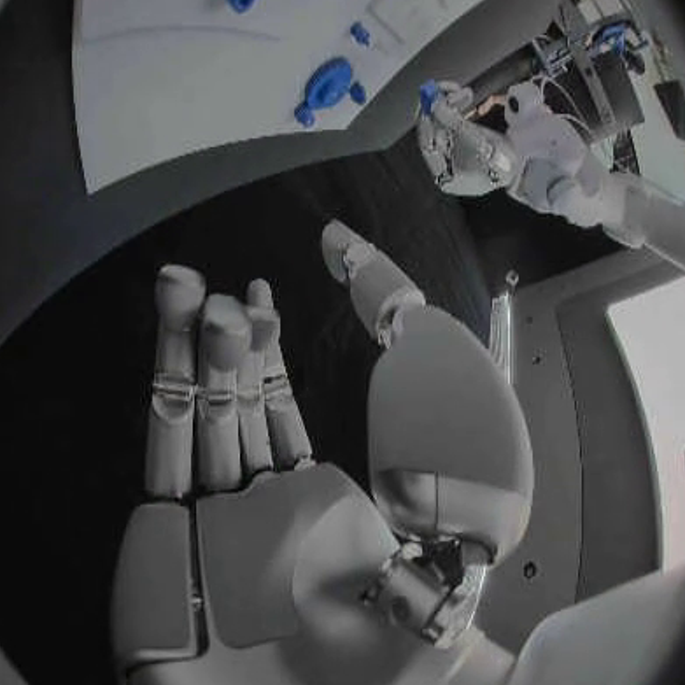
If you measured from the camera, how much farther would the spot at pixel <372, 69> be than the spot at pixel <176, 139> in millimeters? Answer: 91 millimetres.
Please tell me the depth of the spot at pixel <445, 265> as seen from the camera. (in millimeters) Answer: 1643 millimetres.
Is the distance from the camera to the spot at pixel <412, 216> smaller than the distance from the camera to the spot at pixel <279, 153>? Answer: Nope.
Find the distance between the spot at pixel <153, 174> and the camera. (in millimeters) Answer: 150 millimetres.
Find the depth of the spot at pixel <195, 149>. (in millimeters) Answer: 160 millimetres.
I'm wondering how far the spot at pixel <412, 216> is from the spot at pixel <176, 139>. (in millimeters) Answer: 1453 millimetres.
